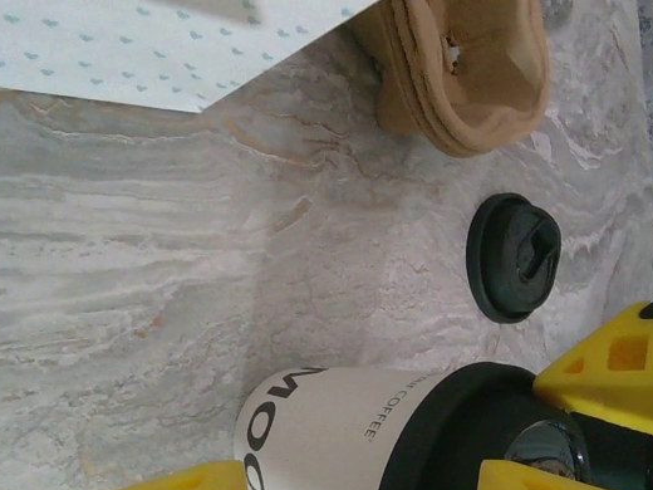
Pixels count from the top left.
**Going left to right through the image, is the cardboard cup carrier near [462, 76] the first of the coffee cup near [325, 466] and the cardboard cup carrier near [462, 76] you would count?
(A) no
(B) yes**
(A)

**Which side of the cardboard cup carrier near [462, 76] would I tap, left or right as seen in the image, to move it farther from the coffee cup near [325, 466]?
(A) right
(B) left**
(B)

**If they were matching objects, which would take up fewer pixels in this wrist-camera shot, the cardboard cup carrier near [462, 76] or the coffee cup near [325, 466]?
(A) the coffee cup
(B) the cardboard cup carrier**
(B)

